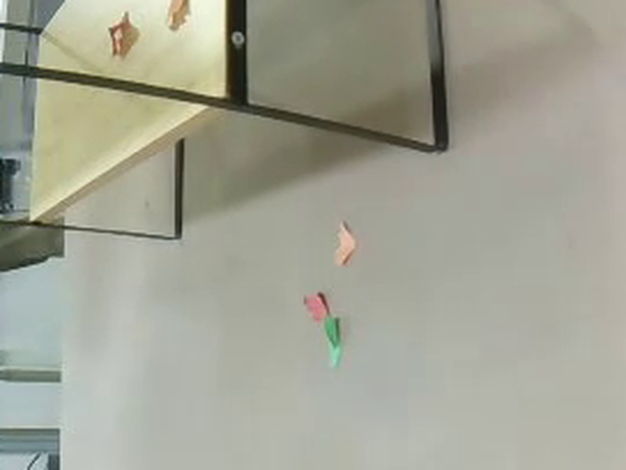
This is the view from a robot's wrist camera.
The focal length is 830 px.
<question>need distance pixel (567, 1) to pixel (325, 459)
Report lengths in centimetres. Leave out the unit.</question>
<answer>36.6</answer>
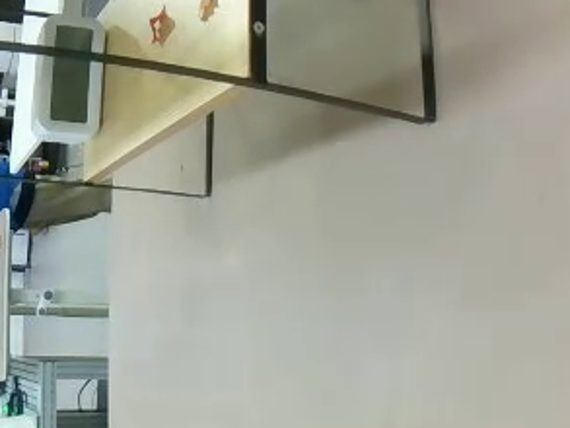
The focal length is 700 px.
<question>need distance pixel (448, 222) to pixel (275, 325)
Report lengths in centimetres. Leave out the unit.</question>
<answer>26.2</answer>
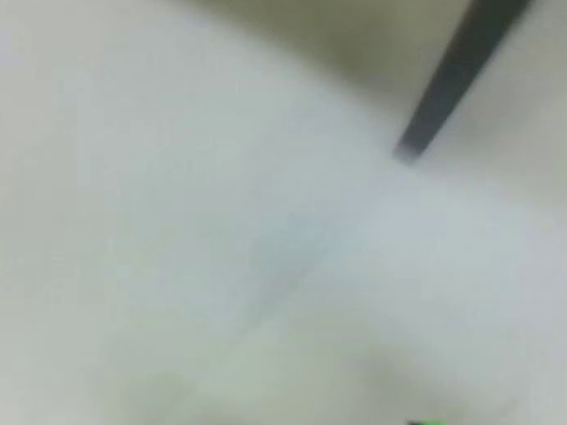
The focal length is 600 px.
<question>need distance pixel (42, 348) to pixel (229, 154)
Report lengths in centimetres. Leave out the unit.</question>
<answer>13.3</answer>
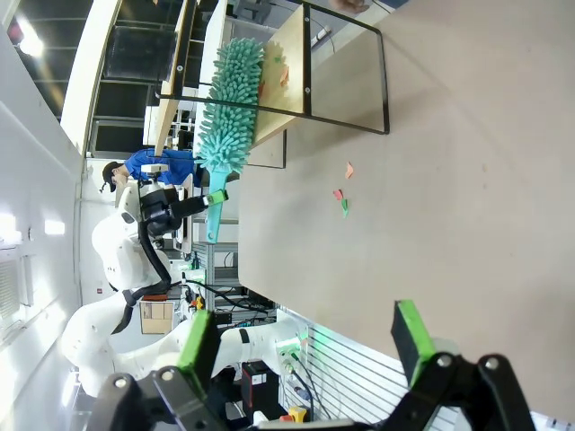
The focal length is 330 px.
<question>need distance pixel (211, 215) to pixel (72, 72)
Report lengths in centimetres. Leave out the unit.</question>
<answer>514.0</answer>
